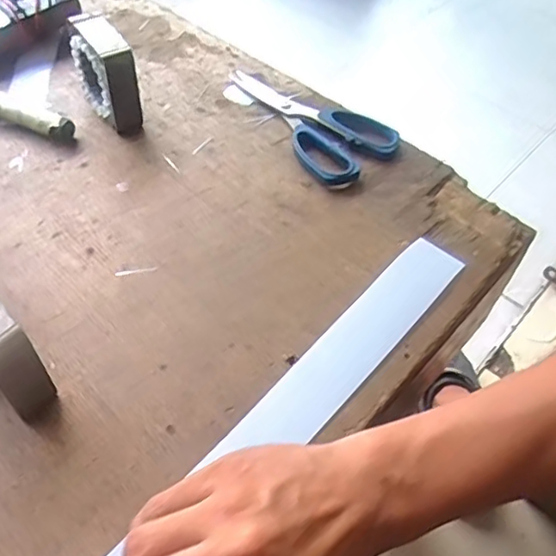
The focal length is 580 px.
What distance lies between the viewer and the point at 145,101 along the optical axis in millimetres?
542

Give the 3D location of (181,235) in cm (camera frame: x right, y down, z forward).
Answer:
(-7.4, -3.3, 43.9)

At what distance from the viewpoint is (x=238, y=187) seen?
0.475 metres

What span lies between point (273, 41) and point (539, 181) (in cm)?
107.9

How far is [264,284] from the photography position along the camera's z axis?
0.414 meters

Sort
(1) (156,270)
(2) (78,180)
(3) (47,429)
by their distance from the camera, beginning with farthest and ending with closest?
(2) (78,180)
(1) (156,270)
(3) (47,429)

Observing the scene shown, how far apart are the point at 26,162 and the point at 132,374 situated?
0.228 m

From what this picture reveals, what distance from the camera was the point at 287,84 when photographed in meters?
0.566

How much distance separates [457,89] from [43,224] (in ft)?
5.287

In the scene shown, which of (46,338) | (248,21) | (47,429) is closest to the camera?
(47,429)

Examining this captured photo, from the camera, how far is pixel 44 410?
0.345 meters

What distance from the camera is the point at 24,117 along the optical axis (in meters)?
0.490

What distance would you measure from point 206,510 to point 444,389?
2.052 ft

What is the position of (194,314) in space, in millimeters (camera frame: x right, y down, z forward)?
(-57, 25, 396)

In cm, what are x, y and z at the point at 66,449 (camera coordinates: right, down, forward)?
(-12.2, 10.0, 33.4)

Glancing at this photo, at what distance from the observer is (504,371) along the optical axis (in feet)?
3.154

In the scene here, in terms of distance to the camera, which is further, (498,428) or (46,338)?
(46,338)

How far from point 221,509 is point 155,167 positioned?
31.3cm

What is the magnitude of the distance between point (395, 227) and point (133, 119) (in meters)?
0.242

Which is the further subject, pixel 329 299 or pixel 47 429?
pixel 329 299

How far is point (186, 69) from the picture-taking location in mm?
578

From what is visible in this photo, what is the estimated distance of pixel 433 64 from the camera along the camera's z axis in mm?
1848
